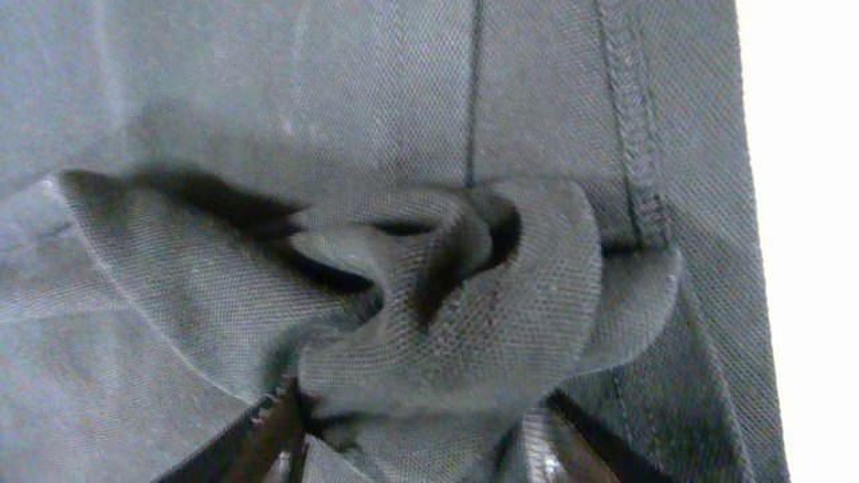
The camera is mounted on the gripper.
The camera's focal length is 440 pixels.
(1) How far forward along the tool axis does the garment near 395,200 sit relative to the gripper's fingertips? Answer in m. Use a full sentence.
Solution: The forward offset of the garment near 395,200 from the gripper's fingertips along the approach axis is 0.013 m.
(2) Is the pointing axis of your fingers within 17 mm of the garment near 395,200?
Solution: No
